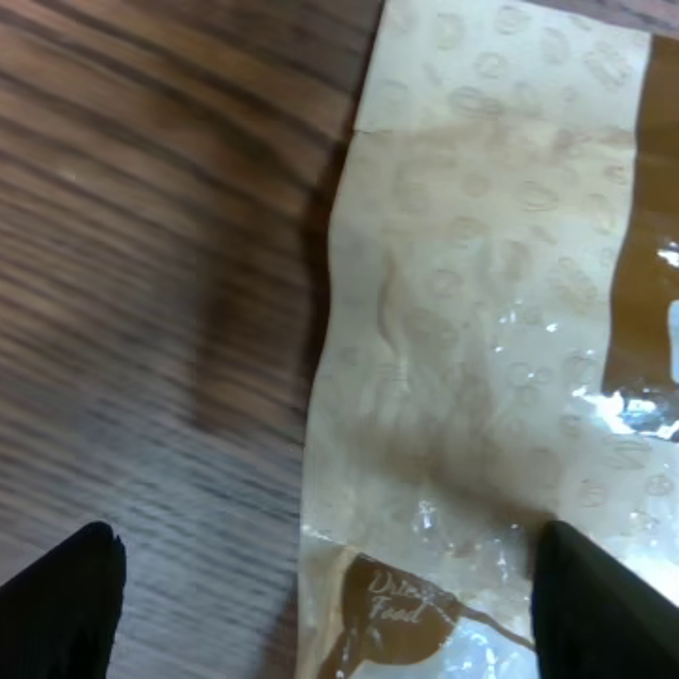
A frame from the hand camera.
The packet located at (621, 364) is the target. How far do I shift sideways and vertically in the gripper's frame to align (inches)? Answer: Right: 1.8 inches; up: 1.2 inches
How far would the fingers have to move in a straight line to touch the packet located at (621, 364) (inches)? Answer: Approximately 2.1 inches
